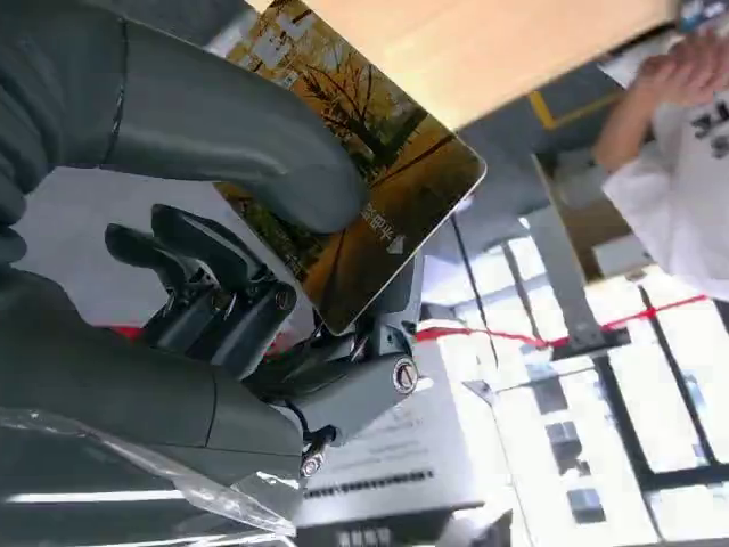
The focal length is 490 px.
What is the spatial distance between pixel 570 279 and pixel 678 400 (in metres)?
1.709

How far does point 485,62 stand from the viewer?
553 millimetres

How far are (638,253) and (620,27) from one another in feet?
6.280

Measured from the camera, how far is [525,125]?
230.8 cm

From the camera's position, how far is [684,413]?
381.5 cm

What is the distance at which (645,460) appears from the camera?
386.3cm

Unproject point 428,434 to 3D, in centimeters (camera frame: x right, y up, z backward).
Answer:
(53.3, -134.0, -408.7)

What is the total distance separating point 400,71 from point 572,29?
0.628ft

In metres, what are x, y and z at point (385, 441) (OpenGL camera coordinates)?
(0.179, -1.441, -4.213)

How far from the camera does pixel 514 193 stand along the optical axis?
299.0 centimetres

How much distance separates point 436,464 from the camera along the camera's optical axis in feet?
13.137

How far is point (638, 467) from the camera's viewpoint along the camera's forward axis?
12.700ft

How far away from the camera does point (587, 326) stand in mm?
3000

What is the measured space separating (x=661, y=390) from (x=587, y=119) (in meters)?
2.618

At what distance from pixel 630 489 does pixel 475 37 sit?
4.350 meters

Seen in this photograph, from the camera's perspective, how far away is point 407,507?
4020mm

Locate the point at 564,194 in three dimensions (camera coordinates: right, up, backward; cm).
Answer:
(111.7, 44.3, -276.7)

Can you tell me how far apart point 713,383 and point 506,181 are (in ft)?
8.176
